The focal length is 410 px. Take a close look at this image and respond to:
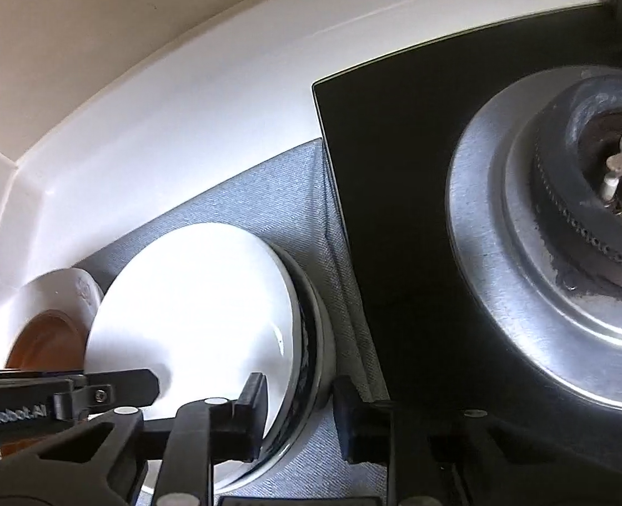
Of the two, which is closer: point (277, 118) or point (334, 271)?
point (334, 271)

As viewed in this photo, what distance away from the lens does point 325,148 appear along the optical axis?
266mm

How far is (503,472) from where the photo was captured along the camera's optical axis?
0.197 feet

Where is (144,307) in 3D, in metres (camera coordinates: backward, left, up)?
(-0.178, 0.076, -0.024)

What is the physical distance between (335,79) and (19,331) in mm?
332

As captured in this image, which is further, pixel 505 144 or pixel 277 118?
pixel 277 118

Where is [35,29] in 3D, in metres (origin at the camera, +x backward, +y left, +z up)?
(-0.281, 0.250, 0.214)

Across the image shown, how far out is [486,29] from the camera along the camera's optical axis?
259 mm

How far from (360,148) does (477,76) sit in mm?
96

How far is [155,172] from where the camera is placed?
1.118 feet

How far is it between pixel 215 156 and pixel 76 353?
0.183 metres

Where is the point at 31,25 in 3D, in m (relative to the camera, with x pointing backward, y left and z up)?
(-0.276, 0.252, 0.217)

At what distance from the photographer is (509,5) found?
0.263 meters

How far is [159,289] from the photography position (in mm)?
178

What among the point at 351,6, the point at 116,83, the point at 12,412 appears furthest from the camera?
the point at 116,83

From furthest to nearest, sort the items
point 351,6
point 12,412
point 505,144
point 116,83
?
point 116,83
point 351,6
point 505,144
point 12,412

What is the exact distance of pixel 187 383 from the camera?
0.174 metres

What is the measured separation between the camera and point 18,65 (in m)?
0.306

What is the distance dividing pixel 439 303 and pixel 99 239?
29.2 cm

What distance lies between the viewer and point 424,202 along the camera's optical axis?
0.717ft

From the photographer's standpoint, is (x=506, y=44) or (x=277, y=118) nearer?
(x=506, y=44)

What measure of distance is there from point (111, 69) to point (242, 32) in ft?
0.440

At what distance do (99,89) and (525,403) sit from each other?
43.5cm
